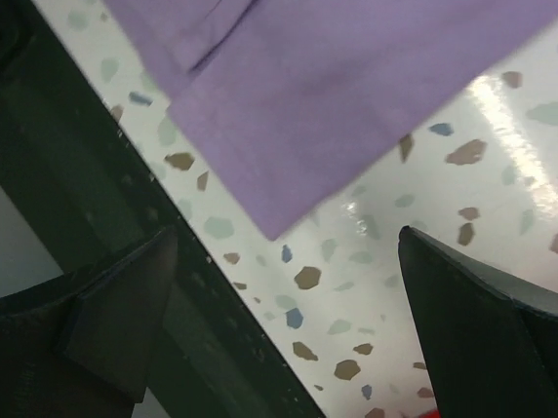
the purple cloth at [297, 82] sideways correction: right: 0.2in
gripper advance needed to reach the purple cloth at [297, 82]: 4.1in
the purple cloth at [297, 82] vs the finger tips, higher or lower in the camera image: higher
